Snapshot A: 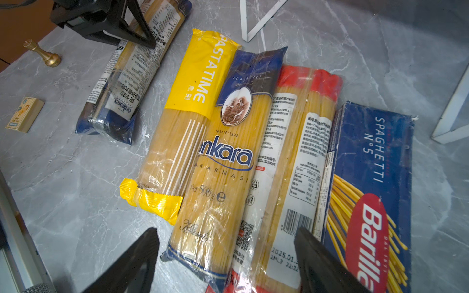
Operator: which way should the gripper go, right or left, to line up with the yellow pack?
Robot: left
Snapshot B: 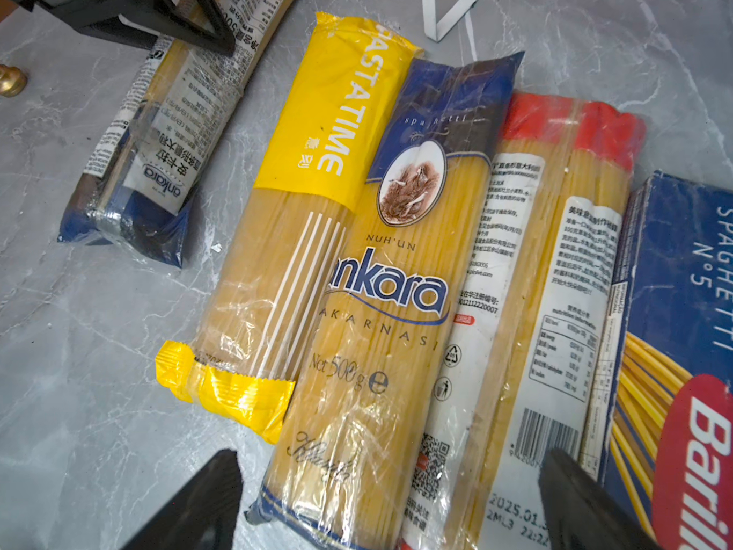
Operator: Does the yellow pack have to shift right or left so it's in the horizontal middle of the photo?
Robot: right
